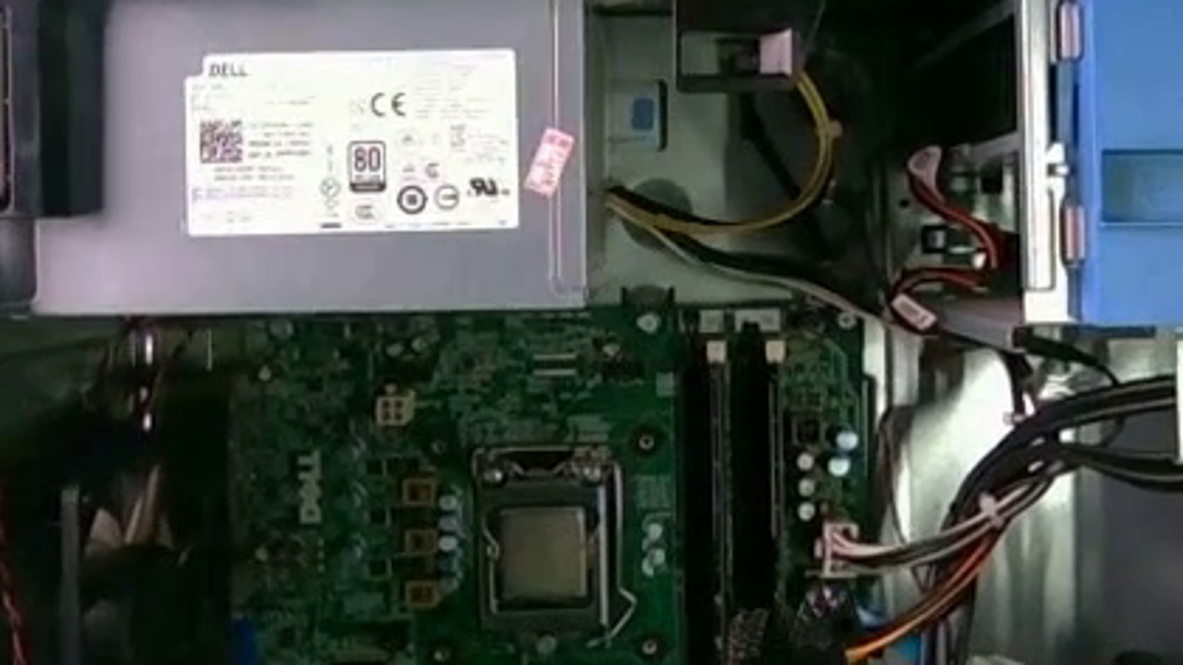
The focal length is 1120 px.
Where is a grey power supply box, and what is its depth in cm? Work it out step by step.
Position in the image: (330, 139)
Edges: (105, 147), (584, 138)
Size in the image = sqrt((584 - 105)^2 + (147 - 138)^2) = 479 px
Actual size: about 11.2 cm
Distance from the camera = focal length * actual size / size in the image = 1120 * 11.2 / 479 = 26.2 cm
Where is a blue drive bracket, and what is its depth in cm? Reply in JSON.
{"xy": [1161, 125], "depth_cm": 26.3}
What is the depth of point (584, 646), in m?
0.40
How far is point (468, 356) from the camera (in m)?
0.40
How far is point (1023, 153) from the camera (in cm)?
26.9
